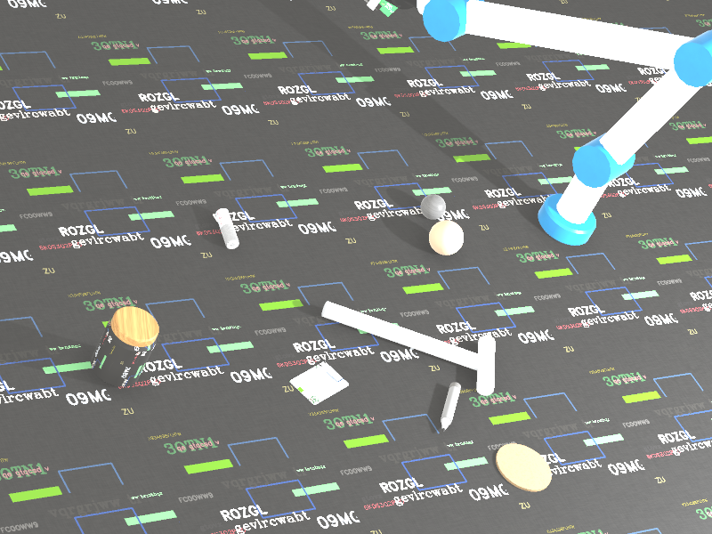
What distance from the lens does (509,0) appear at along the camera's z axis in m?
4.666

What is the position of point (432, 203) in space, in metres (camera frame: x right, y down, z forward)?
(0.125, -0.104, 4.051)

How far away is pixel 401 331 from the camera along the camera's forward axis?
3804 millimetres

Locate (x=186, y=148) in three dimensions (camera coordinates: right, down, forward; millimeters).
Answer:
(-271, -190, 3961)

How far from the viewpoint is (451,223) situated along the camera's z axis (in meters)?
3.997

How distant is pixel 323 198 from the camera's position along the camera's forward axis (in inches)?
157.74

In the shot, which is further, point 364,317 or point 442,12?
point 442,12

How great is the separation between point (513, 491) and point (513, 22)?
803 millimetres

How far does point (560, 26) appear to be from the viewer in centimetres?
398.8

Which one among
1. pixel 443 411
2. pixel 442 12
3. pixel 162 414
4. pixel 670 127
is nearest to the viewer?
pixel 162 414

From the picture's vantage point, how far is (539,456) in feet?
12.319

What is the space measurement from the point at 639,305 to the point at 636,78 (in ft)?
2.166

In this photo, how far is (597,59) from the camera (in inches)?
182.65

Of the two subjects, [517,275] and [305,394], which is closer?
[305,394]

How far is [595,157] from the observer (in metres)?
4.073

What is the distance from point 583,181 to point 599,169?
0.040 m

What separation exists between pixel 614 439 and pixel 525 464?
0.655ft
